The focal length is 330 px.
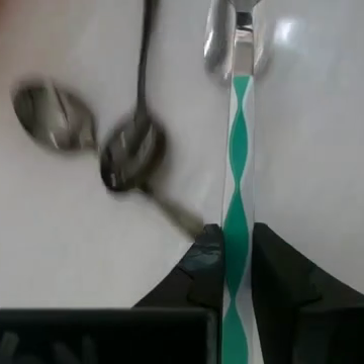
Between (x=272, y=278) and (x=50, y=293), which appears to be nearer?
(x=272, y=278)

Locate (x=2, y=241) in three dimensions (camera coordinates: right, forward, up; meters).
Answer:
(-0.118, 0.219, -0.039)

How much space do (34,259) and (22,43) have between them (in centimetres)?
15.3

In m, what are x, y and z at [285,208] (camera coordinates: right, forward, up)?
(0.056, 0.172, -0.014)

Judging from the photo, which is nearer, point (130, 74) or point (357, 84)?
point (357, 84)

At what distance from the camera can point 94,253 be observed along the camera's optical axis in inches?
7.87

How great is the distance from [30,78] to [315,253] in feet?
0.708

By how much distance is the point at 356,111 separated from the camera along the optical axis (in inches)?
6.66

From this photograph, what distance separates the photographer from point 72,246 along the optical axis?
0.672 ft

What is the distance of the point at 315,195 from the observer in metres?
0.169

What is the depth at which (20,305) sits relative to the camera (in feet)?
0.685

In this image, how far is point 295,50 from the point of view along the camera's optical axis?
183mm

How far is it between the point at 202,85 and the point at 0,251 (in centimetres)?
16.8

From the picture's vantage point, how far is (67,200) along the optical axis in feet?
0.690

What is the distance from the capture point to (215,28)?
0.195 m

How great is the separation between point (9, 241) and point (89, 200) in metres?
0.063
